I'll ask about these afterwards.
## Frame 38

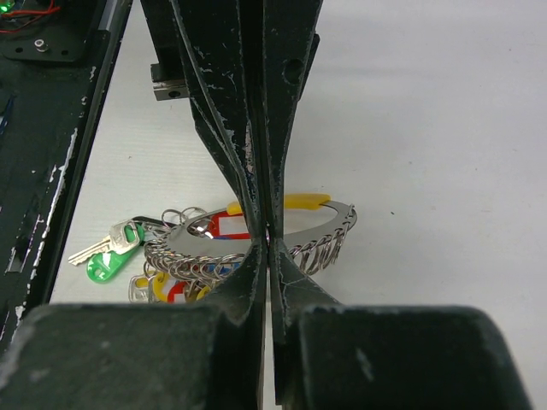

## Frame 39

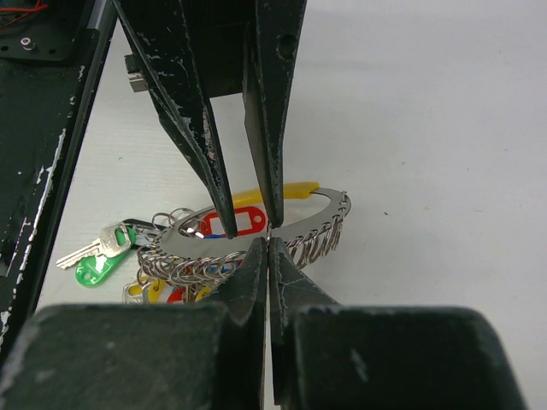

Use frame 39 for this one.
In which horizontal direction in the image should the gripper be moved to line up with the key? Left
